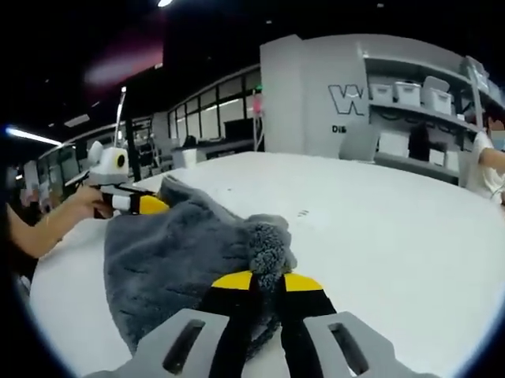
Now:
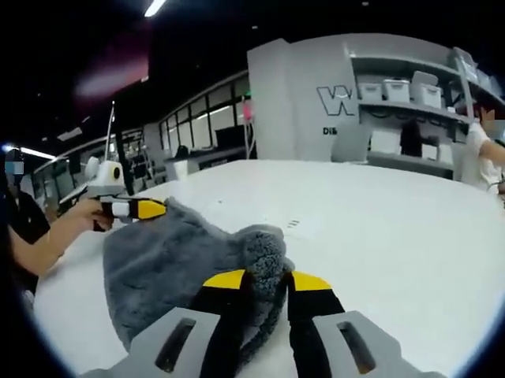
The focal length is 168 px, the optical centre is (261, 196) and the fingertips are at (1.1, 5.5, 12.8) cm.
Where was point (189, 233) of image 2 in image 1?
[195, 215]
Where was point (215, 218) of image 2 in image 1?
[223, 204]
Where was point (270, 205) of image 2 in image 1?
[279, 195]
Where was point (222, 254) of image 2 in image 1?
[230, 241]
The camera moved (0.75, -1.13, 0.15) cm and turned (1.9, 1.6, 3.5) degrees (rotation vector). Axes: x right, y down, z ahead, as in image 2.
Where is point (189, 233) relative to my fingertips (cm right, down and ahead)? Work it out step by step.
In image 1: (195, 215)
Lens distortion: small
With the camera's turn undone = (195, 215) rotated by (-1.9, -1.6, -3.5) degrees = (191, 225)
Disparity in y = 225 - 233 = -8 px, too small to triangulate
Depth ~ 17.0 cm
Right of the camera ~ -7.9 cm
Down from the camera ~ 4.1 cm
From the fingertips = (right, down, depth) - fingertips = (-7.9, 4.1, 17.0) - (1.1, 5.5, 12.8) = (-9.0, -1.4, 4.2) cm
Between the fingers? no
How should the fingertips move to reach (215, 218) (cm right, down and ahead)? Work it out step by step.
In image 1: (223, 204)
Lens distortion: small
With the camera's turn undone = (223, 204) rotated by (-1.9, -1.6, -3.5) degrees = (219, 212)
Disparity in y = 212 - 218 = -6 px, too small to triangulate
Depth ~ 32.8 cm
Right of the camera ~ -9.4 cm
Down from the camera ~ 4.5 cm
From the fingertips = (right, down, depth) - fingertips = (-9.4, 4.5, 32.8) - (1.1, 5.5, 12.8) = (-10.5, -1.0, 20.0) cm
Between the fingers? no
